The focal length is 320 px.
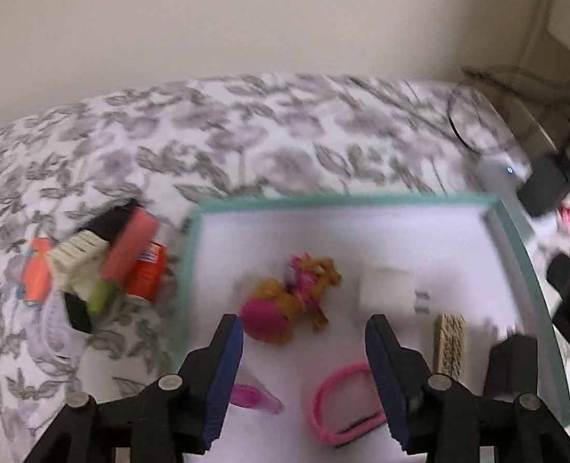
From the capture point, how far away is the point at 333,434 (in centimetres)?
17.1

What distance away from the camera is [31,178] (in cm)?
34.7

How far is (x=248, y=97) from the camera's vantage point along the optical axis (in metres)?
0.41

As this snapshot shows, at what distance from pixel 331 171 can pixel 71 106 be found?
0.48 metres

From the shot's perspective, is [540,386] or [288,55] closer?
[540,386]

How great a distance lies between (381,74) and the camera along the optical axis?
463 mm

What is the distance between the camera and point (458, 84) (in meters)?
0.47

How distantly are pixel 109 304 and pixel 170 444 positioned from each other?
0.758 ft

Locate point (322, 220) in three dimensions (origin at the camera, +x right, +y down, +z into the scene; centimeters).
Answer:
(3.4, -1.0, 28.7)

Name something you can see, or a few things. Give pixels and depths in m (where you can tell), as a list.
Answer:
- white charger (388, 294): 0.216 m
- pink band (345, 404)
- pink clip (256, 398): 0.139 m
- gold-patterned lighter (449, 342): 0.204 m

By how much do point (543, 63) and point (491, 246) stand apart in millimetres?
451

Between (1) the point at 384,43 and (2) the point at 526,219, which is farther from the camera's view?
(1) the point at 384,43

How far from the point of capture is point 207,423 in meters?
0.07

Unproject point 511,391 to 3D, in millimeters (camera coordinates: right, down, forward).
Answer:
(152, 108, 156)

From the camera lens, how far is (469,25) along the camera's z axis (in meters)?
0.38

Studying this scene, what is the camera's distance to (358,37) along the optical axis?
0.42 m

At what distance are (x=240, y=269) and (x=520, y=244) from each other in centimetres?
25.8

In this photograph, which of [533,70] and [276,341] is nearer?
[276,341]
